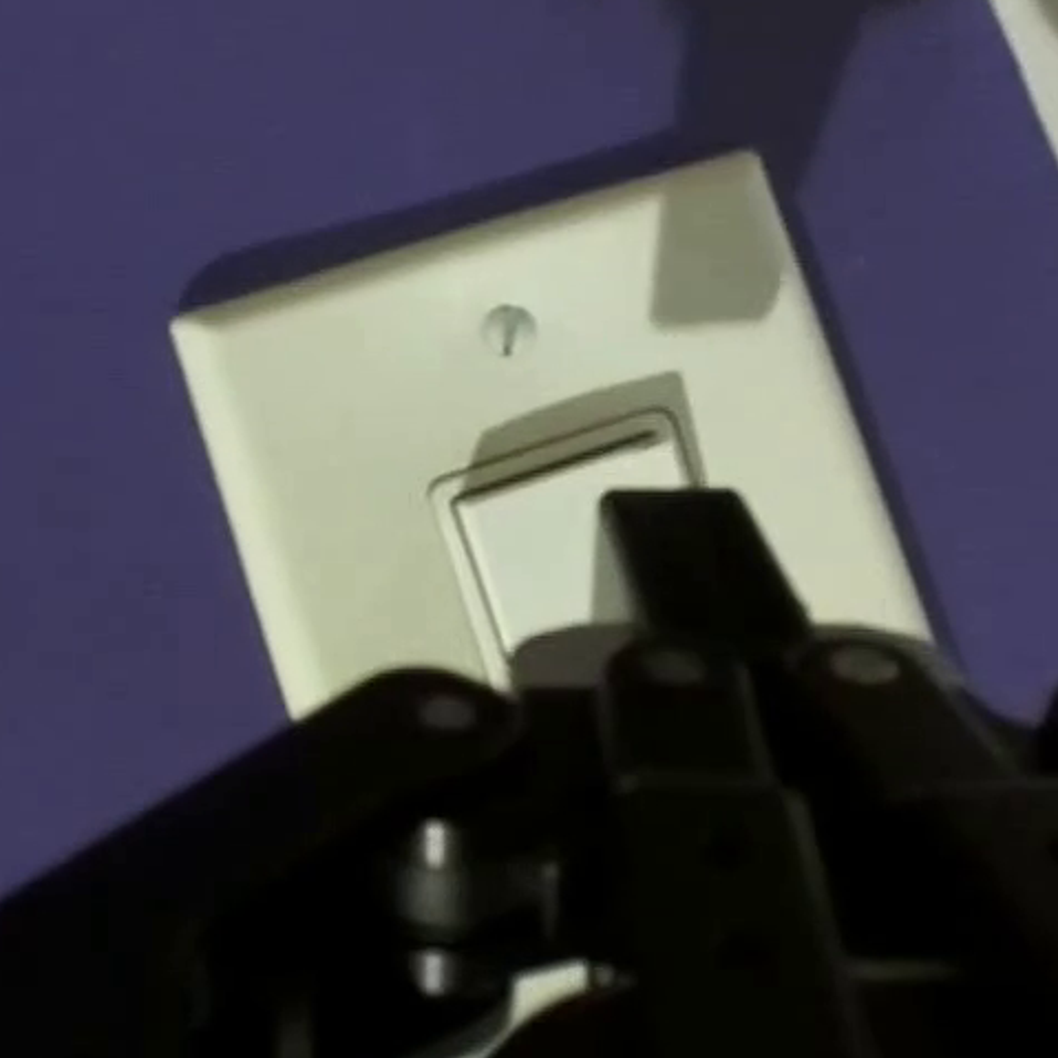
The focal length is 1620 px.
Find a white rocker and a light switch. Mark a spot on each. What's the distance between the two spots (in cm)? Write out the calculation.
White rocker: pixel (537, 546), depth: about 20.7 cm
Light switch: pixel (358, 460), depth: about 20.5 cm
Gap in the image plane: about 2.5 cm
Depth gap = 20.7 - 20.5 = 0.2 cm
Total distance = sqrt(gap in the image plane^2 + depth gap^2) = sqrt(2.5^2 + 0.2^2) = 2.5 cm
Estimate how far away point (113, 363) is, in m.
0.205
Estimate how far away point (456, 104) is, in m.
0.214
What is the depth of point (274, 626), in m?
0.204
